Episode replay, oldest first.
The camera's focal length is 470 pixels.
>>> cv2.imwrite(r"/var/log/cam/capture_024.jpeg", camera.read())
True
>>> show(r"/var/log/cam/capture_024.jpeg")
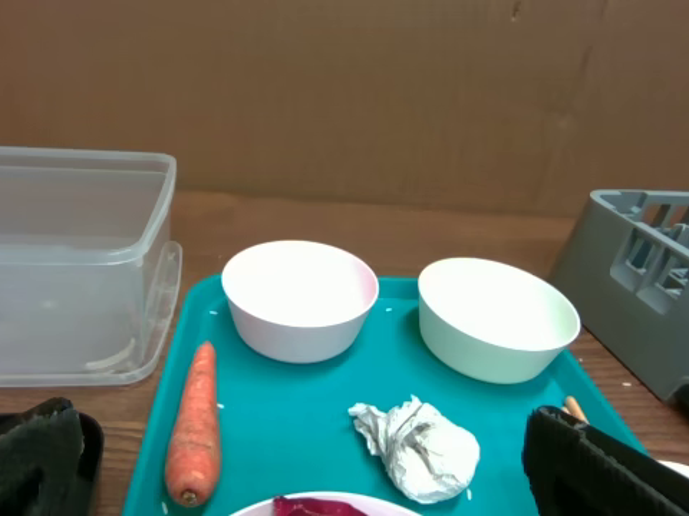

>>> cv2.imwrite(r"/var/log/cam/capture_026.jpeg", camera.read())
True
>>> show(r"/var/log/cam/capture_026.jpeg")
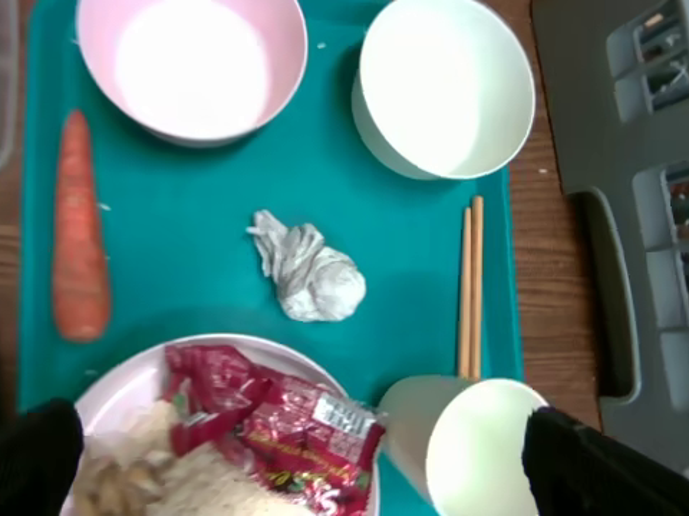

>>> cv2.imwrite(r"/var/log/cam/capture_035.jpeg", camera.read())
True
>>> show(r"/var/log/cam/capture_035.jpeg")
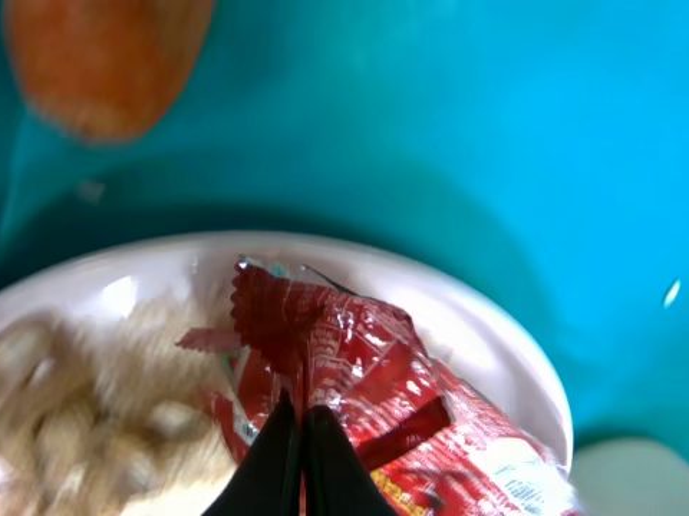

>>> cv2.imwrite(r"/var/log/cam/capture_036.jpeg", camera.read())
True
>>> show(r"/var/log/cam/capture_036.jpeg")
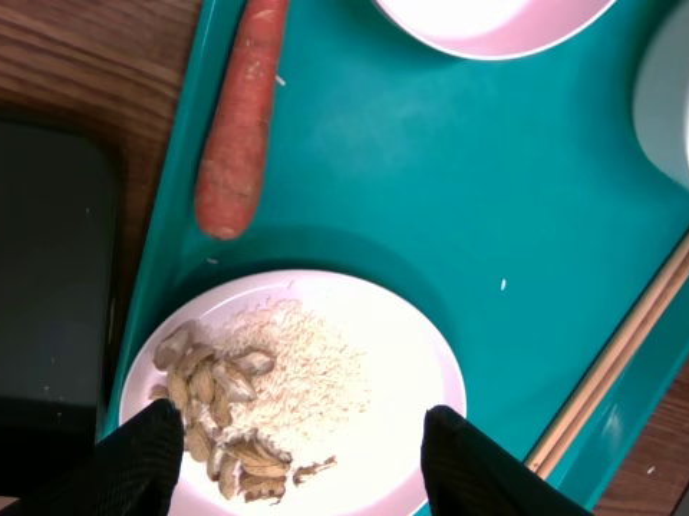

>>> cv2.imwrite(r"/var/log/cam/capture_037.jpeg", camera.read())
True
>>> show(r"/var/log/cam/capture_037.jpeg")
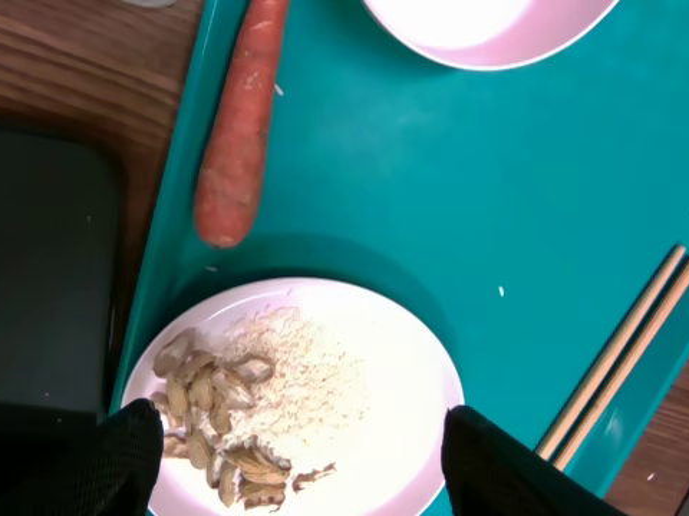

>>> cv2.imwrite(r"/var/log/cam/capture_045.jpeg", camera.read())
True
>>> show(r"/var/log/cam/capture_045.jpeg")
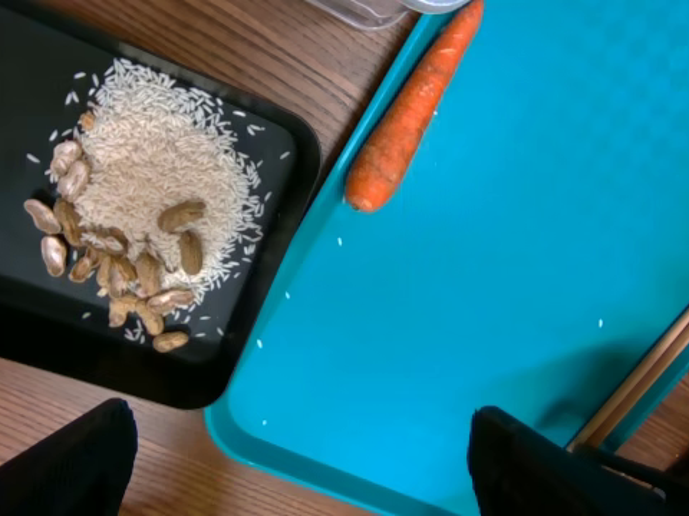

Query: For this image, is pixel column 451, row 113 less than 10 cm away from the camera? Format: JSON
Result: {"answer": false}
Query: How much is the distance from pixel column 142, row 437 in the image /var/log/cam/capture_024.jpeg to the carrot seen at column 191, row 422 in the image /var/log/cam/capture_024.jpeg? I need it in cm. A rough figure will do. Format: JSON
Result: {"answer_cm": 4}
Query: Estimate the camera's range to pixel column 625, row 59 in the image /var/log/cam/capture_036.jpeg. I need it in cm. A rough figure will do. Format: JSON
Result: {"answer_cm": 24}
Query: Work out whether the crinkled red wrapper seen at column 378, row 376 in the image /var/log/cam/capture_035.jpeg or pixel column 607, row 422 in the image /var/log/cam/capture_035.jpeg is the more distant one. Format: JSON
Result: {"answer": "pixel column 607, row 422 in the image /var/log/cam/capture_035.jpeg"}
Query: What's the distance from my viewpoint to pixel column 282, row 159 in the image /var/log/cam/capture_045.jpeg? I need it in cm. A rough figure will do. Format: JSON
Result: {"answer_cm": 27}
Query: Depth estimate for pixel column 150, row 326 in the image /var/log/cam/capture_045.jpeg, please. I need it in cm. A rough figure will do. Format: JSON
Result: {"answer_cm": 29}
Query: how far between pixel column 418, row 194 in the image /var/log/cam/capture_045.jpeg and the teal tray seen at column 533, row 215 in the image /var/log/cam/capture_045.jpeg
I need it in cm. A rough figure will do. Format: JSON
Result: {"answer_cm": 8}
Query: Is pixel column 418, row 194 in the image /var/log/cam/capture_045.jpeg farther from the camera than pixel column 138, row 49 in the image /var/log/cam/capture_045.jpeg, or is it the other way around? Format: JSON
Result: {"answer": "pixel column 418, row 194 in the image /var/log/cam/capture_045.jpeg"}
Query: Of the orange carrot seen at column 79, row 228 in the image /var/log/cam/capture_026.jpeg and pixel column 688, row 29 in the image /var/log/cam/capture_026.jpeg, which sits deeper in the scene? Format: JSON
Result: {"answer": "pixel column 688, row 29 in the image /var/log/cam/capture_026.jpeg"}
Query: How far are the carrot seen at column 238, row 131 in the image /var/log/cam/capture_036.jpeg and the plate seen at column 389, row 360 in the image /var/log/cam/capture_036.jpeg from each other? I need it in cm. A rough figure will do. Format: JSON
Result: {"answer_cm": 15}
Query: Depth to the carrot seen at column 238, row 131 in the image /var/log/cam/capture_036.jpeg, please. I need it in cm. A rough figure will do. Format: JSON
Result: {"answer_cm": 19}
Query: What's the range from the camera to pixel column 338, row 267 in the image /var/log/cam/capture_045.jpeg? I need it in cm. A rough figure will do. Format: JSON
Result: {"answer_cm": 30}
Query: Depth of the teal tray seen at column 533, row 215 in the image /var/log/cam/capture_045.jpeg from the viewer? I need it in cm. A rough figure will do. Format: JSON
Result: {"answer_cm": 31}
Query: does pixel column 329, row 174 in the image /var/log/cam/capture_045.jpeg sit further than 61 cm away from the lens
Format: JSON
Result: {"answer": false}
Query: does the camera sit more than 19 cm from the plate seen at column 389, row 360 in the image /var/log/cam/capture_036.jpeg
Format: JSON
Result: {"answer": true}
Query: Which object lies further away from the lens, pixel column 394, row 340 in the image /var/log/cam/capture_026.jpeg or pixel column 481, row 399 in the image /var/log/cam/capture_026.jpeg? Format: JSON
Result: {"answer": "pixel column 394, row 340 in the image /var/log/cam/capture_026.jpeg"}
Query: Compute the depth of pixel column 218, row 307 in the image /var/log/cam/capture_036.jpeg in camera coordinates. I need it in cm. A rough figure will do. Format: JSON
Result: {"answer_cm": 23}
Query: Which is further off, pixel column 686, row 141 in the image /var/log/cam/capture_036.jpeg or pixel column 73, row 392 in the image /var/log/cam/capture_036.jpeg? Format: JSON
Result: {"answer": "pixel column 73, row 392 in the image /var/log/cam/capture_036.jpeg"}
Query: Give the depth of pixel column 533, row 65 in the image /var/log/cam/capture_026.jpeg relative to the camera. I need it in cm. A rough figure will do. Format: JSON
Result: {"answer_cm": 37}
